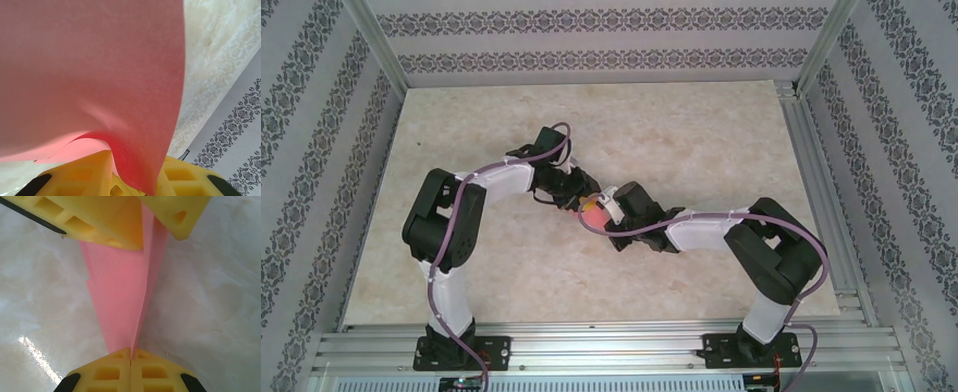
**Depth estimate for the spot at pixel <243, 263>, please. No need to be exact.**
Around 111 mm.

**I need to know: is the paper plane at pixel <122, 302> over 73 mm from the camera? (yes/no)**
Yes.

**camera to the spot at pixel <13, 258> distance pls
No need to be exact.**
It's roughly 120 mm from the lens.

**I'd like the distance from the camera to the spot at pixel <45, 313>. No need to be exact.**
Close to 110 mm.

